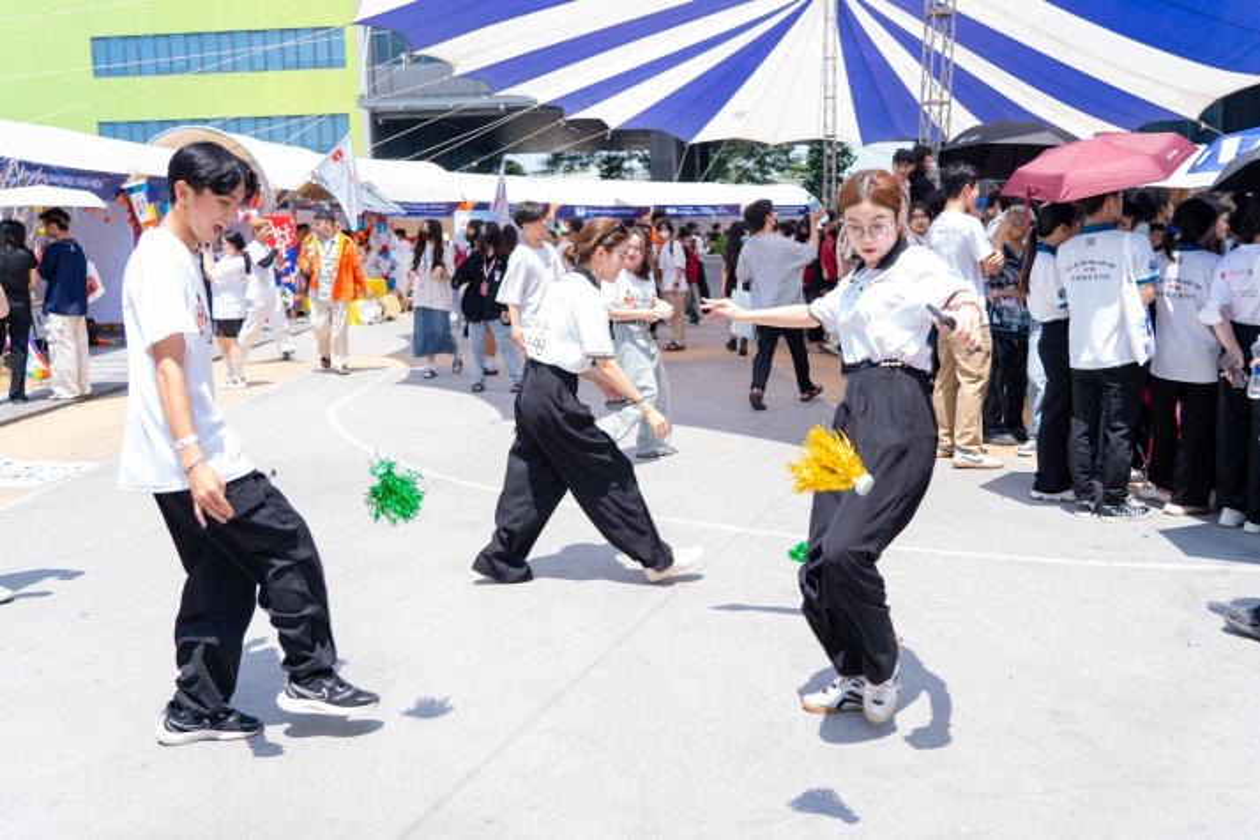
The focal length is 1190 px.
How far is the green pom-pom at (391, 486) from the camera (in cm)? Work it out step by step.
Opposite edges: (392, 459), (392, 525)
True span ≈ 24.3 cm
Span in pixels = 525 - 459 = 66 px
Distance from the camera = focal length · true span / span in pixels = 1190 · 24.3 / 66 = 438.1 cm
